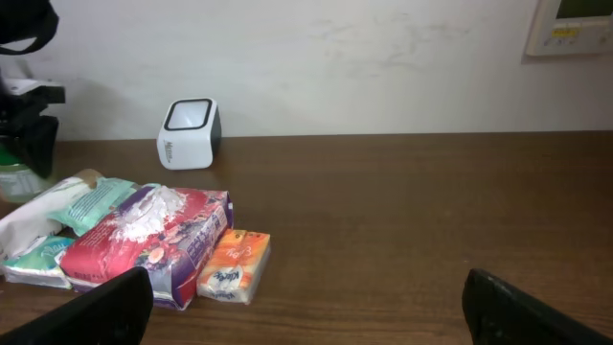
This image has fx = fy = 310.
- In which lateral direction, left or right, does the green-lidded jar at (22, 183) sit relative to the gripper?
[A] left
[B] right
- A
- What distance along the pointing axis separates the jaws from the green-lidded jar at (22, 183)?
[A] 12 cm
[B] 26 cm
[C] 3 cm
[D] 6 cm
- B
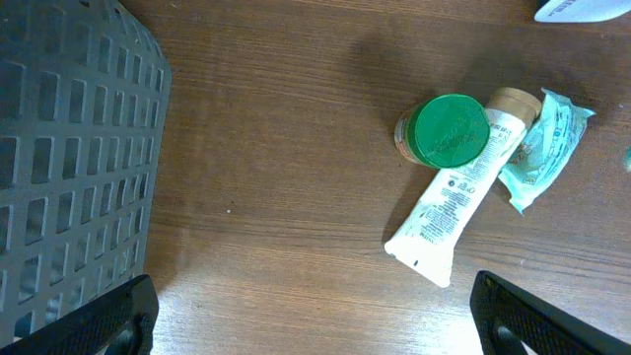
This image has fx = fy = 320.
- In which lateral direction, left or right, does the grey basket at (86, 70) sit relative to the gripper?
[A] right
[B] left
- B
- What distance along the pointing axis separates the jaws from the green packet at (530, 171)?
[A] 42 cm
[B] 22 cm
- B
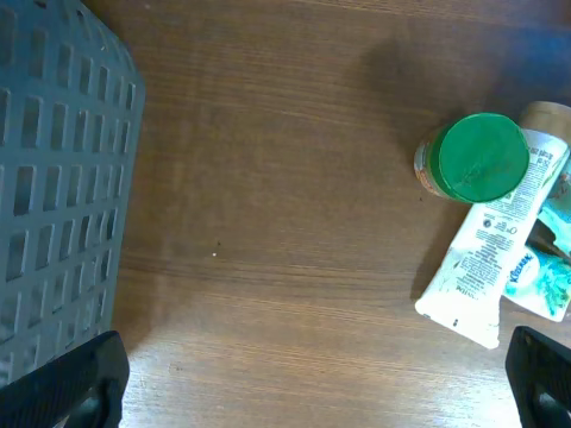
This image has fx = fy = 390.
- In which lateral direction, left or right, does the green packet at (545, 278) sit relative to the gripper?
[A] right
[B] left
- A
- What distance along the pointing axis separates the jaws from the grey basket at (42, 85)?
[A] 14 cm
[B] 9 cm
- A
